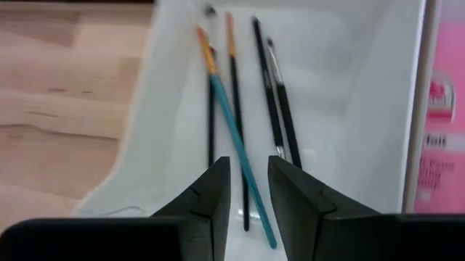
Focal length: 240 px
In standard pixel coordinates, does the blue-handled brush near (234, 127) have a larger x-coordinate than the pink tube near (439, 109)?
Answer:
no
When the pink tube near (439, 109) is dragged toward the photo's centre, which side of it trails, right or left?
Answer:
right
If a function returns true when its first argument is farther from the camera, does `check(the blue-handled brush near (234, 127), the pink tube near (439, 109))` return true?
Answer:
yes
